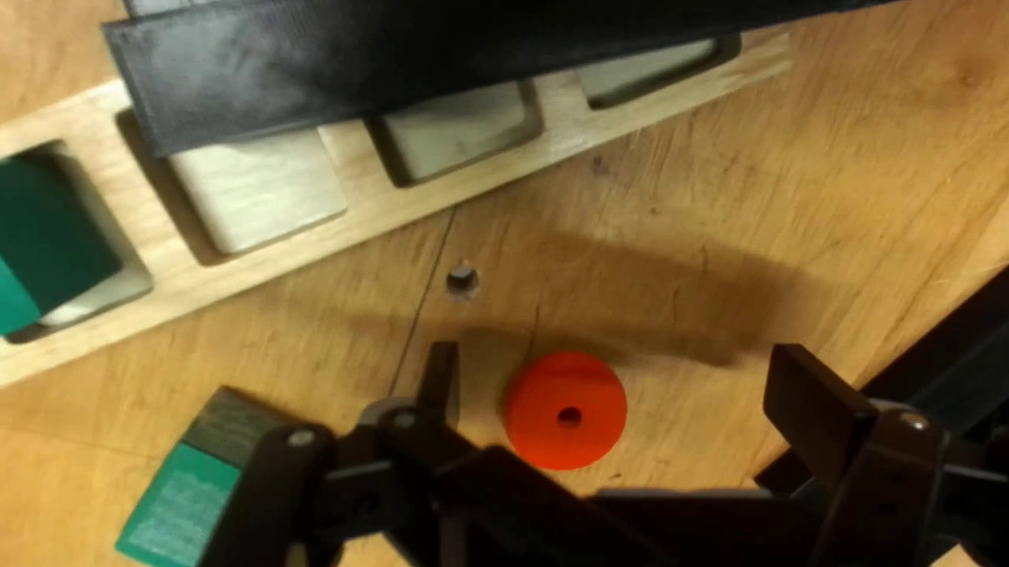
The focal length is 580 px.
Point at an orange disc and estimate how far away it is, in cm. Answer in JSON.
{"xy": [565, 400], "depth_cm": 16.7}
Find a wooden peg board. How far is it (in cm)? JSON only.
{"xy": [75, 123], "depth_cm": 12.8}
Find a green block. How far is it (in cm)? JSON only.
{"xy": [57, 257], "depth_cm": 12.8}
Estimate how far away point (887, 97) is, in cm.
15.9
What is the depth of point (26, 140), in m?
0.127
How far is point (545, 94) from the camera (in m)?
0.137
